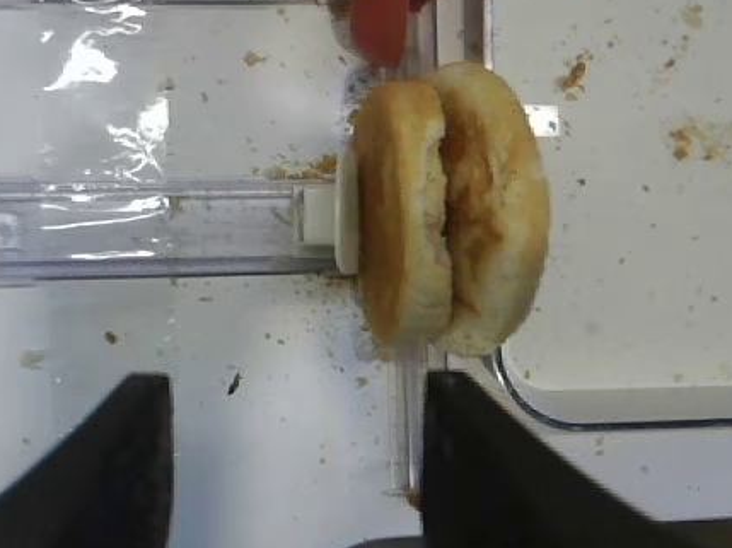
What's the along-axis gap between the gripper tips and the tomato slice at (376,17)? roughly 168 millimetres
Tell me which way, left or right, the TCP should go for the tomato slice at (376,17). right
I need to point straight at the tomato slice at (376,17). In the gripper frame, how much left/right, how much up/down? 27 millimetres to the right; 38 millimetres up
